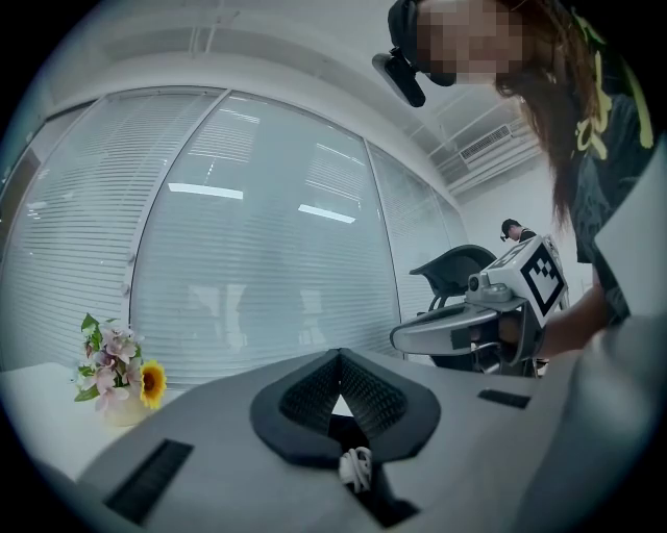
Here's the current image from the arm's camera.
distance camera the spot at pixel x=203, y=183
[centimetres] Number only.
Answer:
43.8
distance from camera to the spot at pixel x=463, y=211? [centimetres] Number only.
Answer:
216.6
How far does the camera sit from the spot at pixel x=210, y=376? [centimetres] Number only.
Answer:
33.1
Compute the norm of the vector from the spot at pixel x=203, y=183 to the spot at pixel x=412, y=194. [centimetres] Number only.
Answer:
148.5
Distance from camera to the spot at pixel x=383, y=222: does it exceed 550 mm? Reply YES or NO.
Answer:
YES
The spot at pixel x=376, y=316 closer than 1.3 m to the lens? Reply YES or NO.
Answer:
YES
